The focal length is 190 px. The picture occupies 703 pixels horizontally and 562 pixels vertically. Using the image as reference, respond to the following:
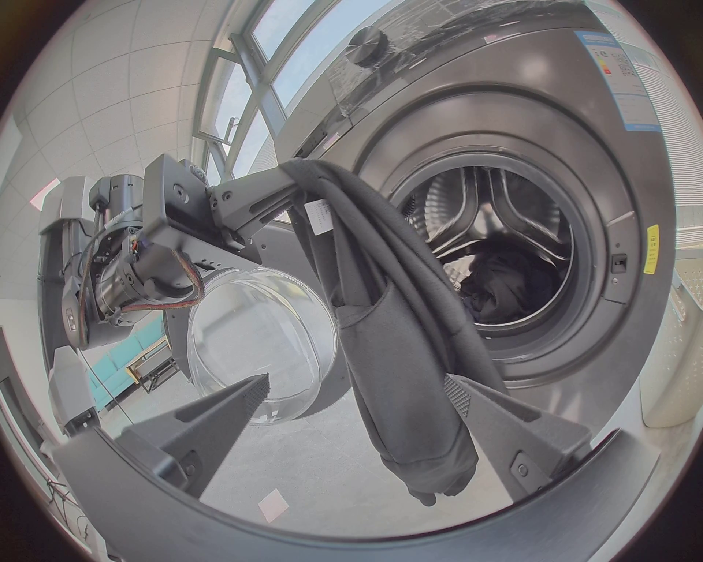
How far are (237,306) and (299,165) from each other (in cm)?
29.1

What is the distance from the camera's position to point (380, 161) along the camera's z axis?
0.774 feet

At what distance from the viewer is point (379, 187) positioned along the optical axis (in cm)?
26.1

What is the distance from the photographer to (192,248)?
0.302 ft

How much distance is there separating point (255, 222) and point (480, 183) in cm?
48.2

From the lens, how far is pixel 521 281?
0.28m

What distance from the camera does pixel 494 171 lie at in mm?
334

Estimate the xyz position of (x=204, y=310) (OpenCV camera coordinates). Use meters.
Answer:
(-0.274, 0.056, 0.296)

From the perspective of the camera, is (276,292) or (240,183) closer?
(240,183)

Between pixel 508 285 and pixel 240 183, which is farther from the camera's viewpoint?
pixel 508 285

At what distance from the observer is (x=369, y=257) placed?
112 mm

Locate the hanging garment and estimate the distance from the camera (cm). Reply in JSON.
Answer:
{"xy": [398, 343], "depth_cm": 10.4}

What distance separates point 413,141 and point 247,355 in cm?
43.7

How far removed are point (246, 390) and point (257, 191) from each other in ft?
0.36

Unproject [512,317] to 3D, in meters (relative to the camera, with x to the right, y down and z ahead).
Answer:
(0.294, 0.068, 0.283)

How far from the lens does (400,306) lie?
0.346ft

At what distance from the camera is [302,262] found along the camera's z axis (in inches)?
12.52
